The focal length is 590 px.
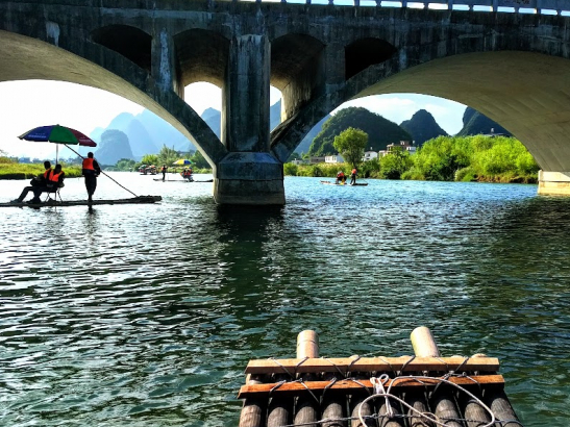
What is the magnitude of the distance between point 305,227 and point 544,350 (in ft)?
48.9

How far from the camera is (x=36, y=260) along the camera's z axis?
14375 mm

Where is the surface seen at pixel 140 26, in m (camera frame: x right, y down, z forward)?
(-7.04, -9.12, 29.32)

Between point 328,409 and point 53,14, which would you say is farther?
point 53,14

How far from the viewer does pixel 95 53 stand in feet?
95.4

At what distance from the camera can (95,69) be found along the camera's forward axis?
3137 centimetres

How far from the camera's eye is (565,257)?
15184mm

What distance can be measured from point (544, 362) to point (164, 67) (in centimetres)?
2647

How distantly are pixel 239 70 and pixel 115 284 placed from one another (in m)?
20.4

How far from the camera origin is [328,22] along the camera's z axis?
3016cm

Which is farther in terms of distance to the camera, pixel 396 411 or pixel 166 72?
pixel 166 72

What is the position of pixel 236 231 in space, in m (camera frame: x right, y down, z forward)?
(-1.67, 0.63, 20.31)

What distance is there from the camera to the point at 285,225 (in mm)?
22583

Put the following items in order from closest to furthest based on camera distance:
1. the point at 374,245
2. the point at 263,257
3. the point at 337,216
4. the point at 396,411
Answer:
the point at 396,411, the point at 263,257, the point at 374,245, the point at 337,216

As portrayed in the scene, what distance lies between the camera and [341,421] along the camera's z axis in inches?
173

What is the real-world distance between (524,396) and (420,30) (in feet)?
91.5

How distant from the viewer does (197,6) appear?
29526 mm

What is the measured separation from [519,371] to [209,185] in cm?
5908

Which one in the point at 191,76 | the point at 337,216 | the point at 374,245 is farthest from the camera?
the point at 191,76

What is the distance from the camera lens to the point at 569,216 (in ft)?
91.2

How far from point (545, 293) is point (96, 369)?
8.21 meters

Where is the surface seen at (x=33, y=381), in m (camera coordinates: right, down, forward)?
(-2.72, 1.83, 6.49)
